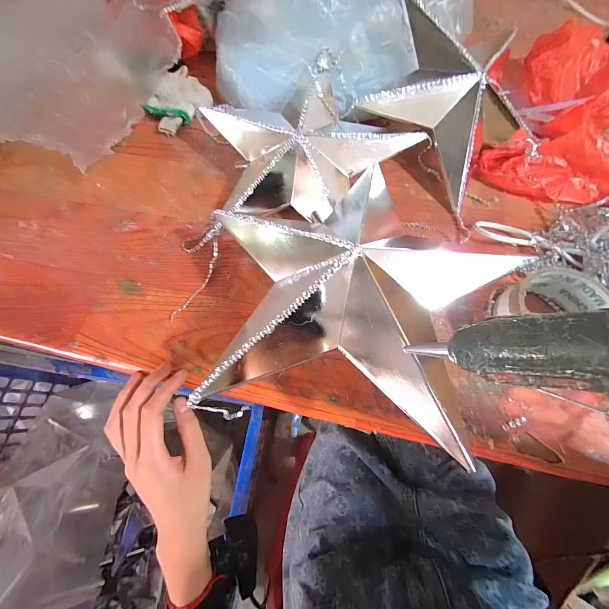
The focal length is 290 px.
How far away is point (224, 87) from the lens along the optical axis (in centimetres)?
39.2

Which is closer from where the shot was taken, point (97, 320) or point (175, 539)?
point (175, 539)

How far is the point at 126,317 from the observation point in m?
0.287

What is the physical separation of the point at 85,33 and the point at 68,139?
0.203 m

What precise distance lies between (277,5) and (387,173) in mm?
251

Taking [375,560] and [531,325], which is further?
[375,560]

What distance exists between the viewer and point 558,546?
1.837 ft

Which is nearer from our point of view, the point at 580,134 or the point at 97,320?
the point at 97,320

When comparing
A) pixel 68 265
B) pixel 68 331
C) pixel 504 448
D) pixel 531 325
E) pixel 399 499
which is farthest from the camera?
pixel 399 499

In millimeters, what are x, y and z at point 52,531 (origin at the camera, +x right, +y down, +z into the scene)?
(-454, 408, 516)

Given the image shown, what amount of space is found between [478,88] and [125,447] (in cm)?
49.7

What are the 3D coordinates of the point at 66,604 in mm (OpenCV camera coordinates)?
(-452, 568, 544)

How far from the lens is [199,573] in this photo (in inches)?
9.56

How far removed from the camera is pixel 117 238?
12.94 inches

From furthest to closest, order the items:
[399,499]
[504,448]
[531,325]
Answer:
[399,499] > [504,448] > [531,325]

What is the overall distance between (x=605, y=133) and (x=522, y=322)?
462 mm

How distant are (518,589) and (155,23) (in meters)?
0.840

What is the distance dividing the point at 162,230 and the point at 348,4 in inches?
14.07

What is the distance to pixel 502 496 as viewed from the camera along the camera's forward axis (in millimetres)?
647

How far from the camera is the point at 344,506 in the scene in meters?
0.370

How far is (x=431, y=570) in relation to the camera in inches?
11.42

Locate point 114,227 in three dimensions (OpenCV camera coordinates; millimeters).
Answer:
(-221, -89, 333)

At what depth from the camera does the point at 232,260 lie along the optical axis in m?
0.310
